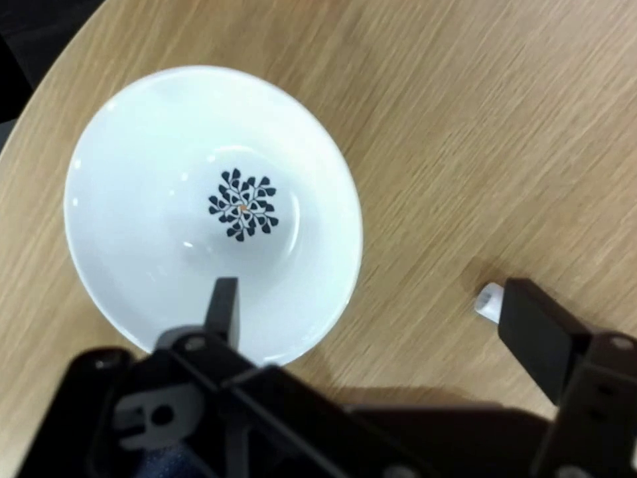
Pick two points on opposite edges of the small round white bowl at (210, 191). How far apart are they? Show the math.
Real size ~ 14.0 cm
Edges: (64, 196), (361, 228)
Size in the image = sqrt((361 - 64)**2 + (228 - 196)**2) = 299 px
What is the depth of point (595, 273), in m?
0.253
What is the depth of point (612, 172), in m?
0.238
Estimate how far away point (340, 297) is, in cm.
22.3
